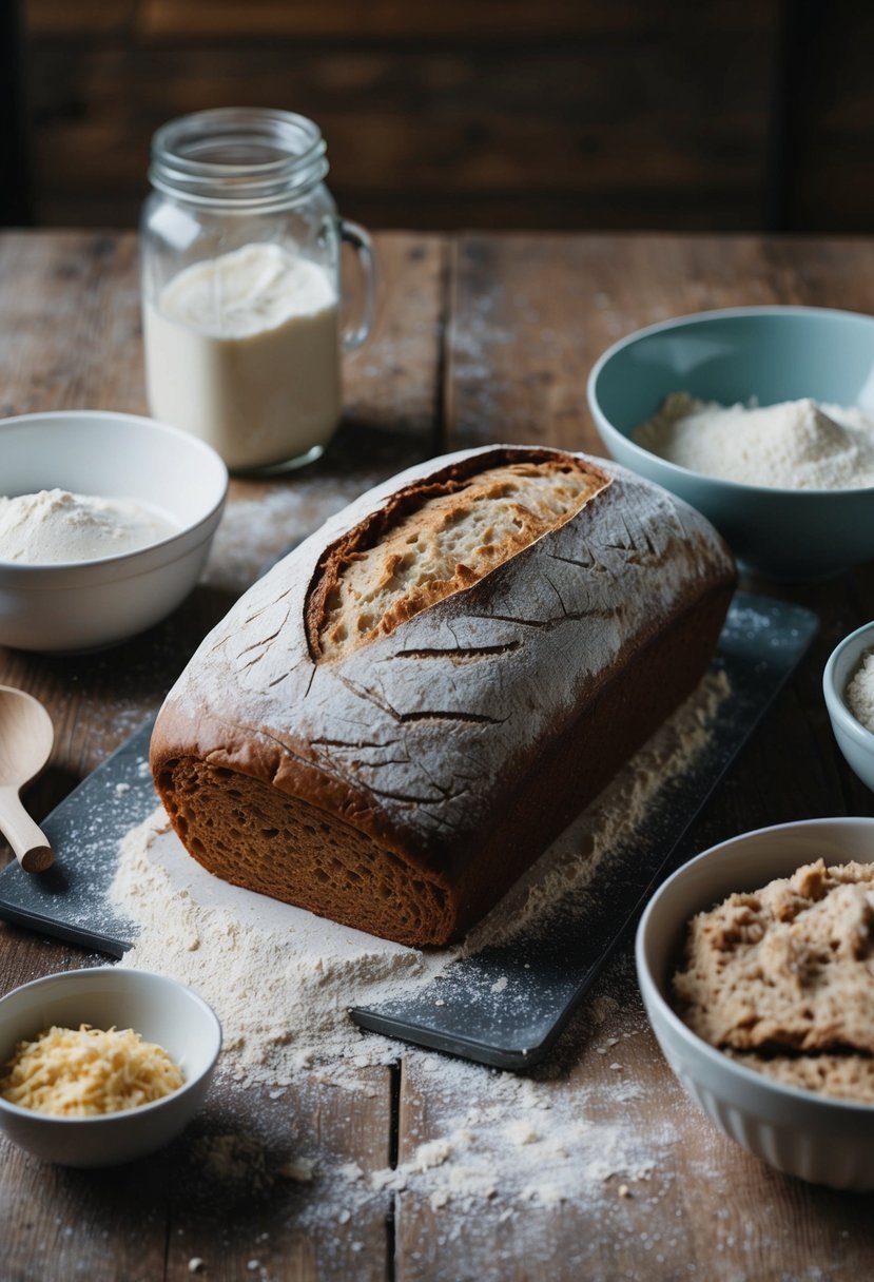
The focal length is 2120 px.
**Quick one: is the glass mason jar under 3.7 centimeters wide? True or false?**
False

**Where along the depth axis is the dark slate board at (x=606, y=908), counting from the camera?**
63.2 centimeters

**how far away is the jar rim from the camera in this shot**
88.5 centimeters

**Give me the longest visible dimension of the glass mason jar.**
14.4 centimeters

